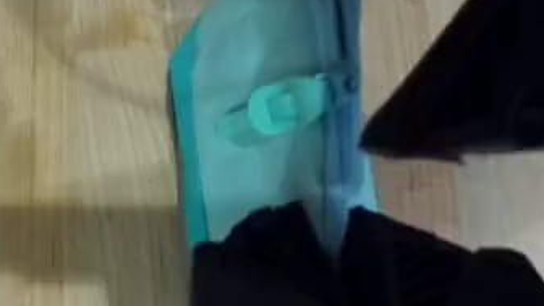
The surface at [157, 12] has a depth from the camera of 290 millimetres.
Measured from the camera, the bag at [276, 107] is 193 millimetres away.
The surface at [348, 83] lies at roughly 192 millimetres from the camera.
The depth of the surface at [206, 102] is 217 millimetres.
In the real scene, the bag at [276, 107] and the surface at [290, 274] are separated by 61 millimetres, point to point.
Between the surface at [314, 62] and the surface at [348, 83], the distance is 13 millimetres.
